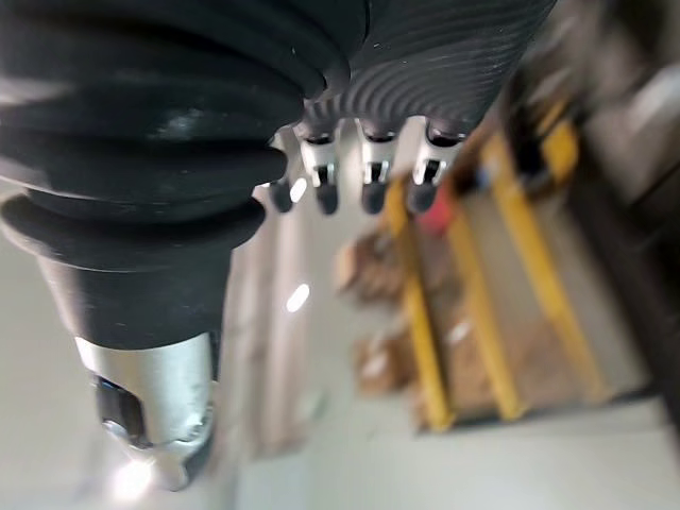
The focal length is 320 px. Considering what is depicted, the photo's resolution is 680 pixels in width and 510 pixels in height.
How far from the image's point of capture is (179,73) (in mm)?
49

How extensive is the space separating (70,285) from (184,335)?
0.217ft

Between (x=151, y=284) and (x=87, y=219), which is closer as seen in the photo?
(x=87, y=219)

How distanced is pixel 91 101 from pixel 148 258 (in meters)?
0.047

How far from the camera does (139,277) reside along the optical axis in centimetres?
9.1

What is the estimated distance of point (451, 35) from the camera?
95 millimetres

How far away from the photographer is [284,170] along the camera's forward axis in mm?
78

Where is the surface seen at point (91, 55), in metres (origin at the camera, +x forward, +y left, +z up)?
(0.042, 0.032, 0.028)

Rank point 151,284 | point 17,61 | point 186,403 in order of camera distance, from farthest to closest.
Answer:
1. point 186,403
2. point 151,284
3. point 17,61

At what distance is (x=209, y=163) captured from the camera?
0.060 m

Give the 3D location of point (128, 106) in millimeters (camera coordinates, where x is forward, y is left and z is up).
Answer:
(48, 31, 24)

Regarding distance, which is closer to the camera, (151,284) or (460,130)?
(151,284)

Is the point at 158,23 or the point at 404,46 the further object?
the point at 404,46

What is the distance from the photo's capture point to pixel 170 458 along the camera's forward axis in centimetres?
14.2

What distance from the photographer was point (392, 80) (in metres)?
0.119

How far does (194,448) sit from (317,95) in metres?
0.191

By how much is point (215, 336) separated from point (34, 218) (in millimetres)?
107

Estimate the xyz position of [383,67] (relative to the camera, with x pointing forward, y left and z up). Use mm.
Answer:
(110, -17, 68)

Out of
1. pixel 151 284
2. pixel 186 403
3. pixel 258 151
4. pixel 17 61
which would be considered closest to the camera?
pixel 17 61

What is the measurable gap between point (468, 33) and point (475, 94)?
37mm

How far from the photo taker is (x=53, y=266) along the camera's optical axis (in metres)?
0.069

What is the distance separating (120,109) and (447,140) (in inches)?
6.25

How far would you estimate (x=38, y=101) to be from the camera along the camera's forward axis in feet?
0.145
